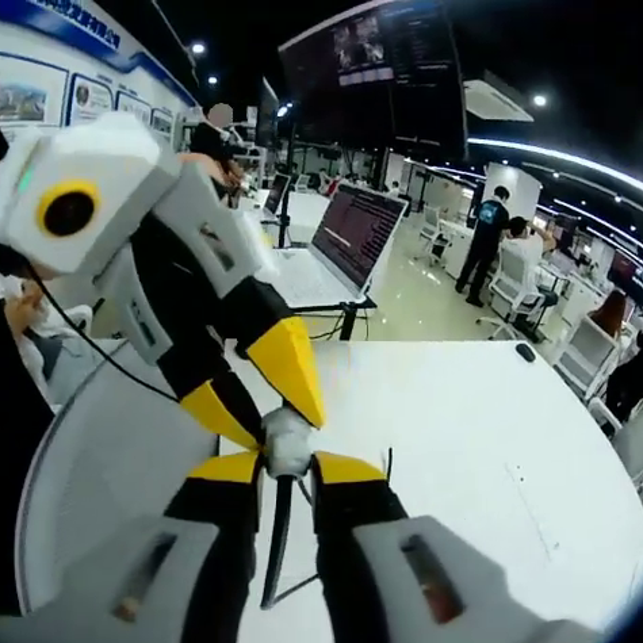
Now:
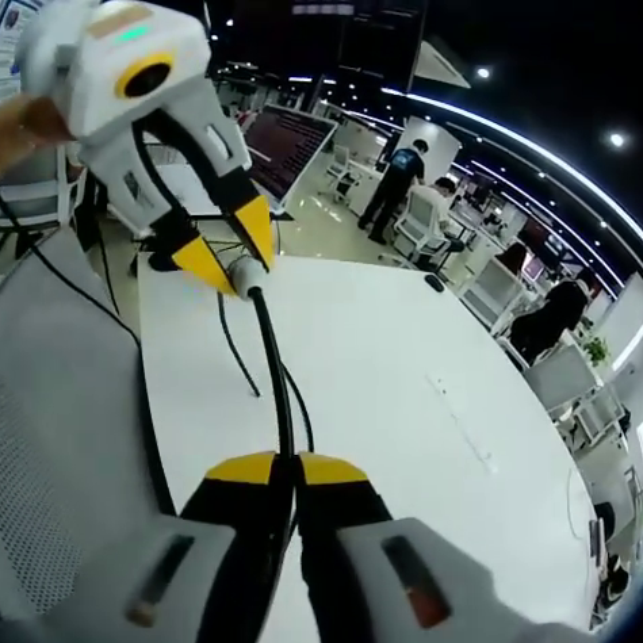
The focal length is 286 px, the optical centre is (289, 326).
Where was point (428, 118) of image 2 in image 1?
[505, 162]
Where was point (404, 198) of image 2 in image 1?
[496, 255]
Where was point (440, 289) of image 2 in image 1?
[531, 358]
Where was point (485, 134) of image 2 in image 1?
[560, 168]
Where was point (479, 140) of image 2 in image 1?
[556, 175]
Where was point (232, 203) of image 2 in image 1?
moved
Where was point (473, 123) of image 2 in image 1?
[545, 159]
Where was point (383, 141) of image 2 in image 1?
[470, 193]
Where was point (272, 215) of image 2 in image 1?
[354, 305]
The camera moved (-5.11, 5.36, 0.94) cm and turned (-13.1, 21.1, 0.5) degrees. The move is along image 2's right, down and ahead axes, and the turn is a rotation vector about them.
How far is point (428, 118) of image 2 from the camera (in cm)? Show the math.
In image 1: (505, 162)
Lens distortion: too large to triangulate
Depth ≈ 424.9 cm
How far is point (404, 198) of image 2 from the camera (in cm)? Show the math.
In image 1: (496, 255)
Lens distortion: too large to triangulate
Depth ≈ 311.9 cm
